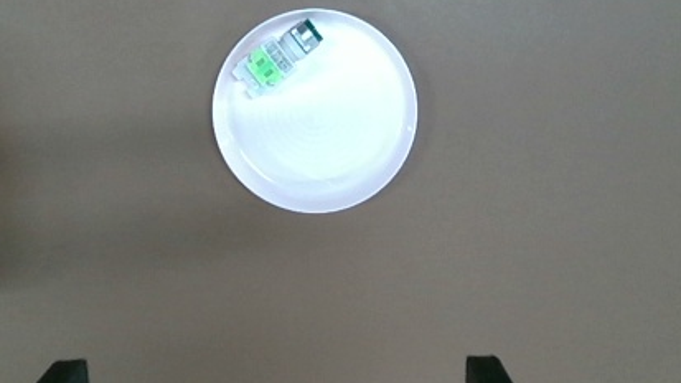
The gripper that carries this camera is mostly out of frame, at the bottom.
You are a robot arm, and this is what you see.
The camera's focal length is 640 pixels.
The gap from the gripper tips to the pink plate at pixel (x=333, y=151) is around 0.434 m.
